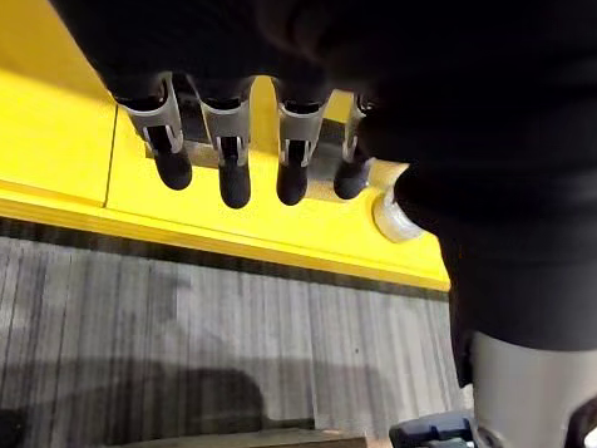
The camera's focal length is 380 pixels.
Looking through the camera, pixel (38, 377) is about 46.5 centimetres away.
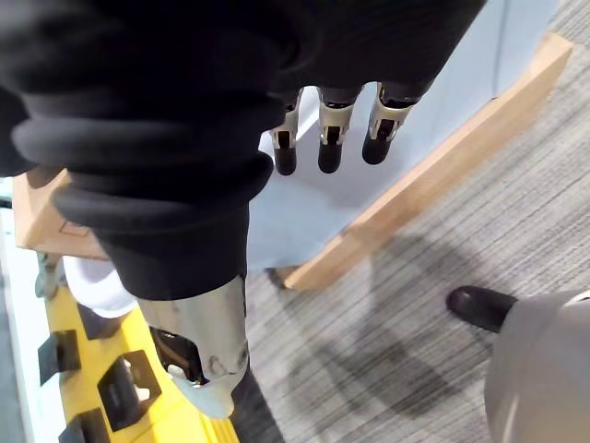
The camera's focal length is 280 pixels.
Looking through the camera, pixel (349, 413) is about 57.2 centimetres away.
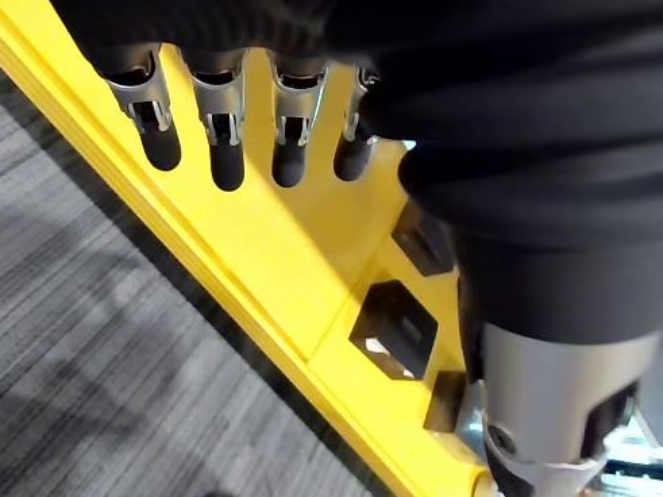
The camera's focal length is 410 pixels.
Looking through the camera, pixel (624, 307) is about 6.8 centimetres away.
